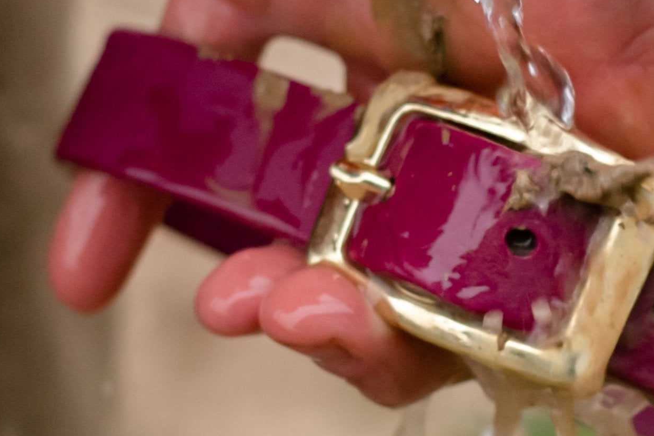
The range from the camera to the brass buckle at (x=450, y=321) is 0.465 m.
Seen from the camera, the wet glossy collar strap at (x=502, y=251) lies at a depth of 0.465 m.
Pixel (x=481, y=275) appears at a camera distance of 0.465 m.
